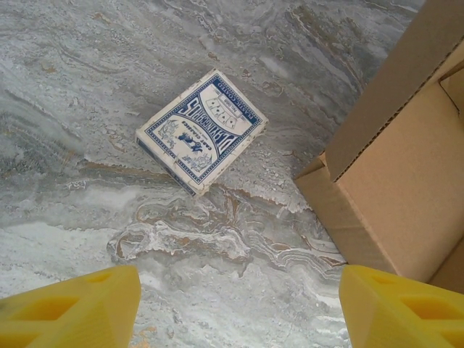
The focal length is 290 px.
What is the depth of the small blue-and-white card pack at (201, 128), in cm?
22.2
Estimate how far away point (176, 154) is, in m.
0.208
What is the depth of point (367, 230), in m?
0.209
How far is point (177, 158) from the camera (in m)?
0.207
